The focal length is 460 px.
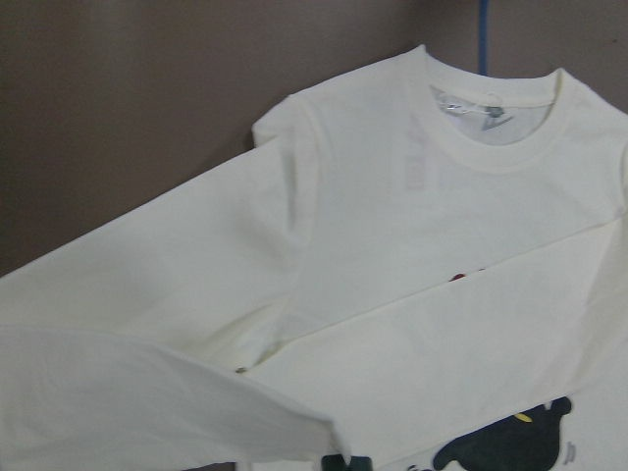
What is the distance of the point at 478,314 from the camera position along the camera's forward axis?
417 mm

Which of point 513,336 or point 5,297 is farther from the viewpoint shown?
point 513,336

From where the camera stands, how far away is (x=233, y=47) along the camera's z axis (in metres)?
0.346

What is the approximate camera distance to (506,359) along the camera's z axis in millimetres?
424

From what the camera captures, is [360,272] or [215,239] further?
[360,272]

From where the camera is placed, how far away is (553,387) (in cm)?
44.7

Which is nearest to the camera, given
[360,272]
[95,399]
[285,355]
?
[95,399]

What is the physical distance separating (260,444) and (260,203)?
0.608ft

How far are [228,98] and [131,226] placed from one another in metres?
0.118

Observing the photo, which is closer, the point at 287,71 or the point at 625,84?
the point at 287,71

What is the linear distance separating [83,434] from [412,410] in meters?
0.258

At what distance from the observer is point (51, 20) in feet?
0.990

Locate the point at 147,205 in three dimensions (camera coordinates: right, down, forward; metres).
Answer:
(-0.116, -0.023, 0.319)

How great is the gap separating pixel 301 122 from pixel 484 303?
0.763ft

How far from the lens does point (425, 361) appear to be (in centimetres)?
39.5

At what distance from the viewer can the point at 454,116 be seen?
419 mm

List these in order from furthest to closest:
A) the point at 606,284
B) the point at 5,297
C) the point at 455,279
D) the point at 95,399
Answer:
the point at 606,284, the point at 455,279, the point at 5,297, the point at 95,399

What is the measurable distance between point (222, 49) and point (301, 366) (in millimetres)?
249

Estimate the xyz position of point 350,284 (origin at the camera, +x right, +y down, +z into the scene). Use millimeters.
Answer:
(30, 37, 373)

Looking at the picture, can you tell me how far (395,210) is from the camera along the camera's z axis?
392 mm

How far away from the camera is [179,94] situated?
1.084 ft

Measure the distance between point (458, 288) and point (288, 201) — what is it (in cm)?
17.6

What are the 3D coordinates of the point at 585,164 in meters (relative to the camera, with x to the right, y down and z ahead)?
(0.284, -0.078, 0.479)
